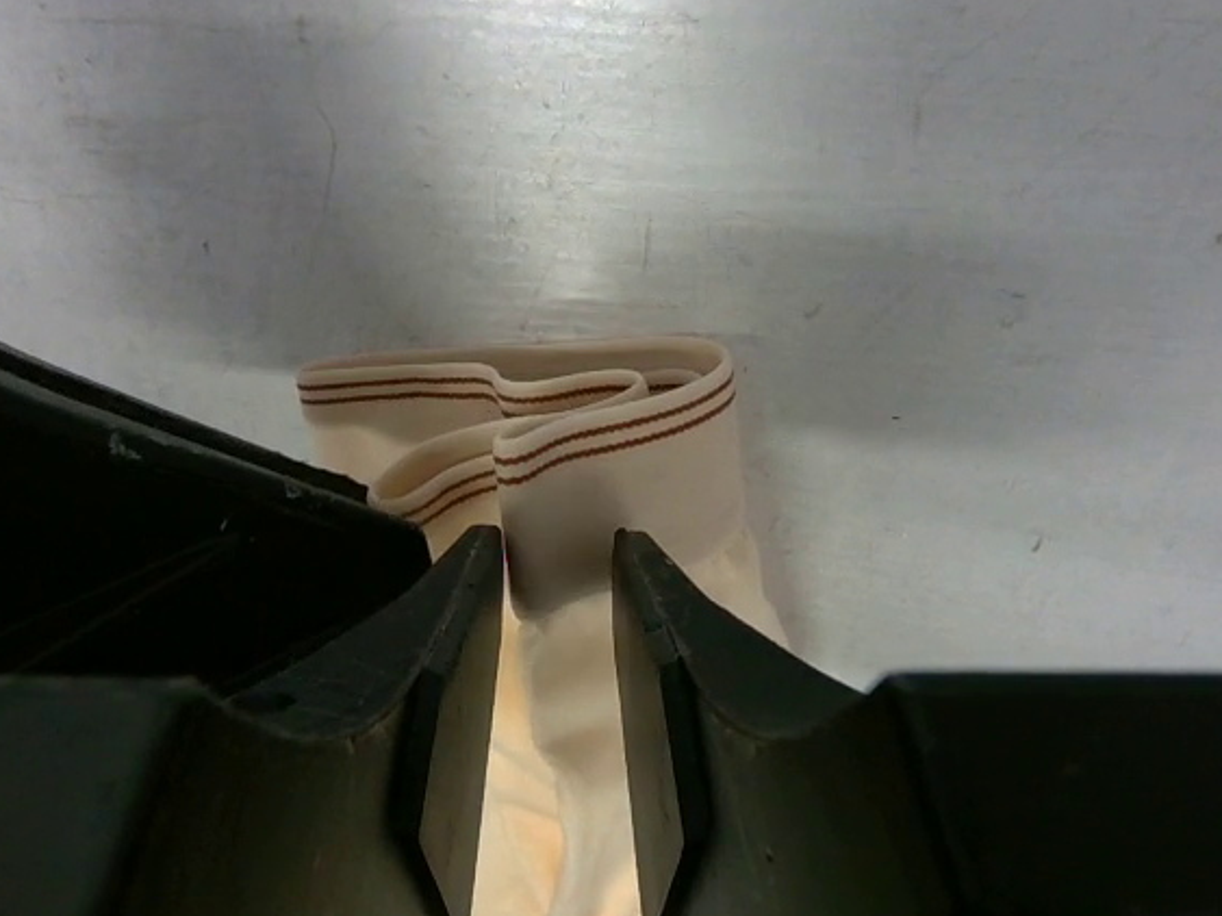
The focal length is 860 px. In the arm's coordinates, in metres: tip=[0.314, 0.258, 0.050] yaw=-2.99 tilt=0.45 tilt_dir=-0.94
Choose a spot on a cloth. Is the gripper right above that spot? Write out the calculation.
Cloth: pixel (558, 443)
Going straight down, the gripper lands at: (547, 517)
Gap right in the image ≈ 0.001 m
Gap up in the image ≈ 0.013 m
Image right, in the arm's axes = (cos(yaw), sin(yaw)) = (cos(-2.99), sin(-2.99)) = (-0.989, -0.151)
Image up, in the arm's axes = (-sin(yaw), cos(yaw)) = (0.151, -0.989)
Move = gap right · image right + gap up · image up = 0.001 · (-0.989, -0.151) + 0.013 · (0.151, -0.989) = (0.001, -0.013) m
New position = tip + move = (0.314, 0.258) + (0.001, -0.013) = (0.315, 0.245) m
Length of the move = √(0.001² + (-0.013)²) = 0.013 m
Lined up (within 0.02 m)? 0.013 < 0.02, so yes
